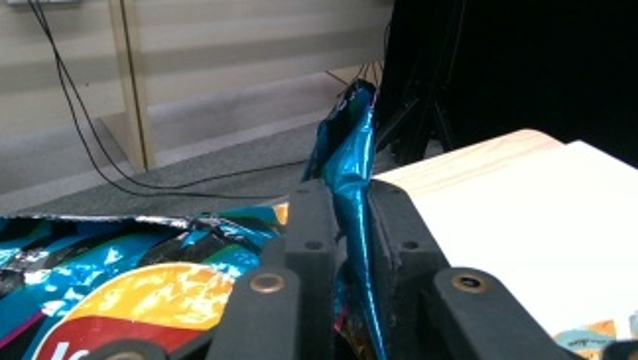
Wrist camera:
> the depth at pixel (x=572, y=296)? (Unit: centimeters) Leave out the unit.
35.2
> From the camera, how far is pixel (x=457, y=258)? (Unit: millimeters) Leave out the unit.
369
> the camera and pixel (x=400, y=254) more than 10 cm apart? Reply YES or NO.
NO
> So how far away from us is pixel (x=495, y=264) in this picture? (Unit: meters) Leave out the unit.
0.369
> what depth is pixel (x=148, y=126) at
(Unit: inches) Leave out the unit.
56.7
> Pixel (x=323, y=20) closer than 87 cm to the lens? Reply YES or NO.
NO
